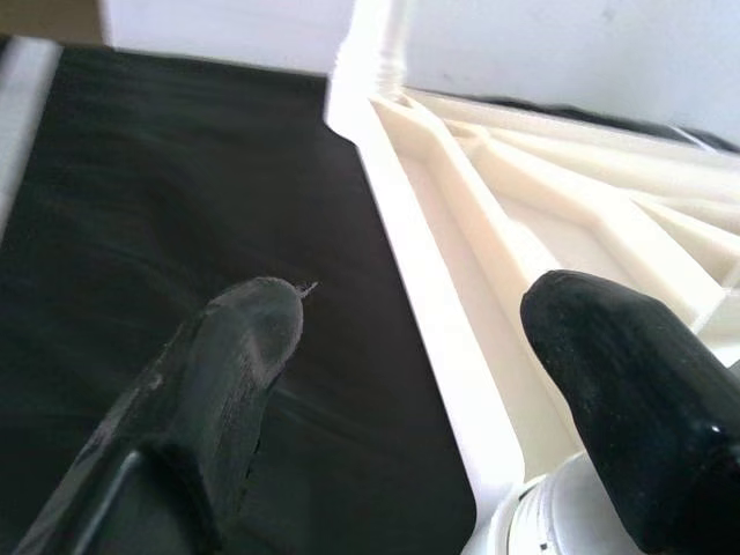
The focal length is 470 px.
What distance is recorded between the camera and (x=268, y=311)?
84 mm

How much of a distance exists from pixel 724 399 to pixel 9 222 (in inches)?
12.39

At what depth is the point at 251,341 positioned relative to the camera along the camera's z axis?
0.074 m

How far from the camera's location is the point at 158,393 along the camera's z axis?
0.198 ft

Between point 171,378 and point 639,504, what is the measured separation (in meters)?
0.067

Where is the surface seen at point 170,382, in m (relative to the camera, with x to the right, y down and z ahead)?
(-0.027, 0.014, 0.062)

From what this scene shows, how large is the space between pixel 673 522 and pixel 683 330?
0.089 feet

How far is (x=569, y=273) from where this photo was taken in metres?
0.094

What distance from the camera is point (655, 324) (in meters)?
0.069

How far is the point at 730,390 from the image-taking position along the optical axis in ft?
0.194

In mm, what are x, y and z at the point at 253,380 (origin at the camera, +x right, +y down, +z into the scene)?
(-19, 17, 75)

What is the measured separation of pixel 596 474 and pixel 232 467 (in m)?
0.072

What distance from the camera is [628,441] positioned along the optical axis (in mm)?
64

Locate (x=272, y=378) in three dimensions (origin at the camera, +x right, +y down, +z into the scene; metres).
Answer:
(-0.019, 0.020, 0.088)

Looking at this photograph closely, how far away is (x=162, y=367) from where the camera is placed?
0.064 metres

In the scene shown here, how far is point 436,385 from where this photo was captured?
22.2 cm
